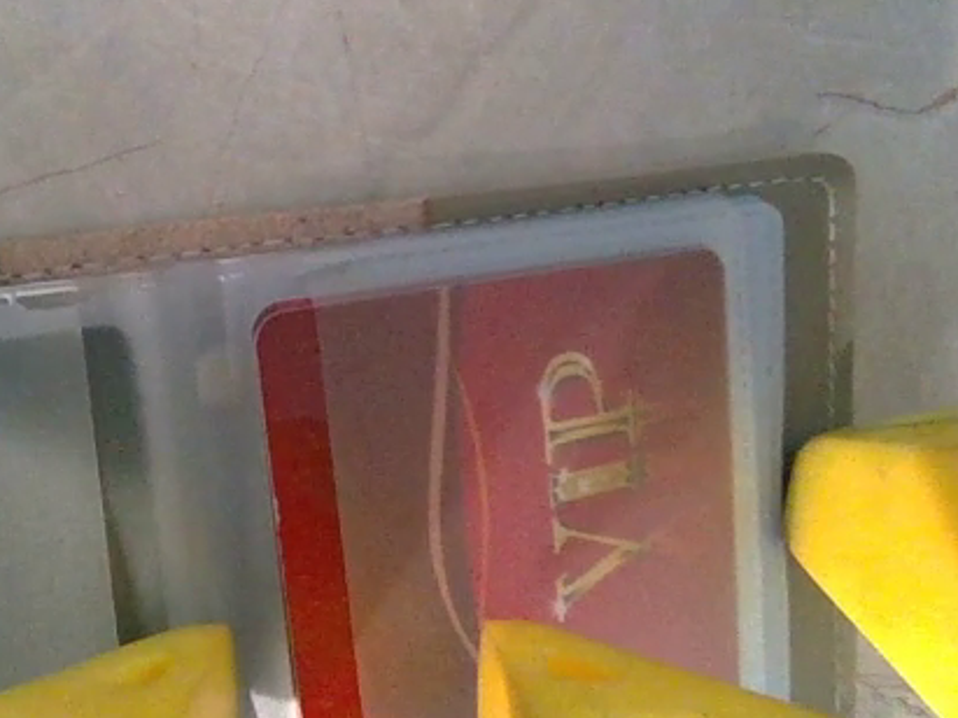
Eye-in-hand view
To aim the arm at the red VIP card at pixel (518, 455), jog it 17 mm right and 17 mm up.
